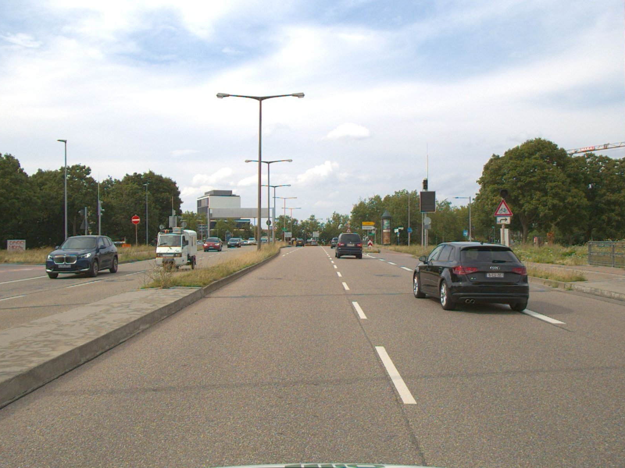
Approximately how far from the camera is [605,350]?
8.83 m

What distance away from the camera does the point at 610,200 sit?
72.8m

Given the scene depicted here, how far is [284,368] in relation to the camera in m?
7.27

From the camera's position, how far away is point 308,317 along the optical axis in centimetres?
1174

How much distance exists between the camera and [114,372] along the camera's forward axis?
6.91m

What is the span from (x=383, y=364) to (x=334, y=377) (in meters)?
0.94

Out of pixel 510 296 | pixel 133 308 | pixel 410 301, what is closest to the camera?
pixel 133 308

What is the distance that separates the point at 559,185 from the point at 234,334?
2529 inches

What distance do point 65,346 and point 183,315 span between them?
14.4ft

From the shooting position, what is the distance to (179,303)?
12320mm

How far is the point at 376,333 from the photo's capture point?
9985 mm

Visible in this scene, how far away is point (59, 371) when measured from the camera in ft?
21.5

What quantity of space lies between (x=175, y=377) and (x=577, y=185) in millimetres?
72985

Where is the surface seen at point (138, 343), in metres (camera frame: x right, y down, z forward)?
(-2.40, 1.44, 8.69)

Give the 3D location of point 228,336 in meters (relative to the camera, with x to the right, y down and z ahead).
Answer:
(-1.28, 1.49, 9.56)

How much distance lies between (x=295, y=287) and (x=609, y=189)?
66614mm

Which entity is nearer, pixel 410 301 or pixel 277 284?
pixel 410 301

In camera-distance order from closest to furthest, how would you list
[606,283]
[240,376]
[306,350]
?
[240,376]
[306,350]
[606,283]

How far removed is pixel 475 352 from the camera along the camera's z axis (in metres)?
8.51

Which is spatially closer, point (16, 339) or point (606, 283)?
point (16, 339)

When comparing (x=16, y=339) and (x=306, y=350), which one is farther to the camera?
(x=306, y=350)

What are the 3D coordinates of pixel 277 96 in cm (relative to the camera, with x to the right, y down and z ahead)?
(-228, -848, 4068)

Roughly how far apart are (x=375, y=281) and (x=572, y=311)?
29.1ft
